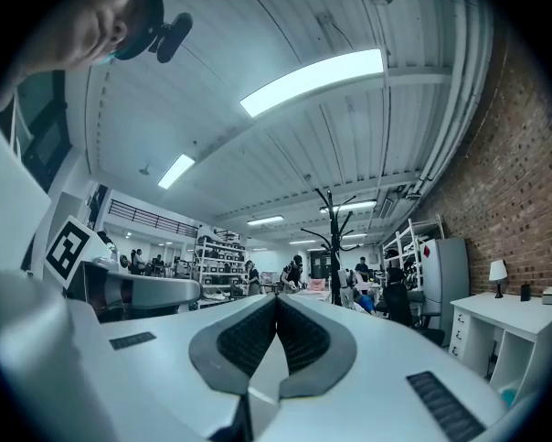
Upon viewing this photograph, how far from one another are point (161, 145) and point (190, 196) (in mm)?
1736

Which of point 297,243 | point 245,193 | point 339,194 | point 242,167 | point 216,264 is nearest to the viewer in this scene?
point 242,167

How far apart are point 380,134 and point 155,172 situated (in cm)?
408.4

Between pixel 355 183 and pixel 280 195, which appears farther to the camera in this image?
pixel 280 195

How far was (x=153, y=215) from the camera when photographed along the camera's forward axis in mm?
4185

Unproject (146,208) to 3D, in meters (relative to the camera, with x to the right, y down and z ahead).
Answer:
(-4.751, -0.510, 3.973)

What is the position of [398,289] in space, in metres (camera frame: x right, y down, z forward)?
(1.293, 0.713, 1.082)

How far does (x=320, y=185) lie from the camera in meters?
2.79

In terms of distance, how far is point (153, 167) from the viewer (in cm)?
216.5

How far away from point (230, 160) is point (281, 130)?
101.3 cm

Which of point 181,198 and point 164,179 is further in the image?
point 181,198

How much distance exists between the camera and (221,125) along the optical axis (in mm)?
1564

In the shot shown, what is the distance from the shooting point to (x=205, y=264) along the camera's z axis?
3.71 metres

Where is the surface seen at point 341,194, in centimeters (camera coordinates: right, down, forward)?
(136.3, -55.9, 271.2)

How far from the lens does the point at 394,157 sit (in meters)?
1.80

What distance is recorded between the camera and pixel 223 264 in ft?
14.19

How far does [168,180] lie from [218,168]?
0.93m

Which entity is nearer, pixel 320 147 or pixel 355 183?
pixel 320 147

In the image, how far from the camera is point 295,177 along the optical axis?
259.4 centimetres

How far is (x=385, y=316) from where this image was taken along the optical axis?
2029mm

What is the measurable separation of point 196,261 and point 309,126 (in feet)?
14.10

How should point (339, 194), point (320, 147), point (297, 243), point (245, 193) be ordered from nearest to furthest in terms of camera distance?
point (320, 147), point (339, 194), point (245, 193), point (297, 243)

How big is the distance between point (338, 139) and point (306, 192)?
148.4 cm
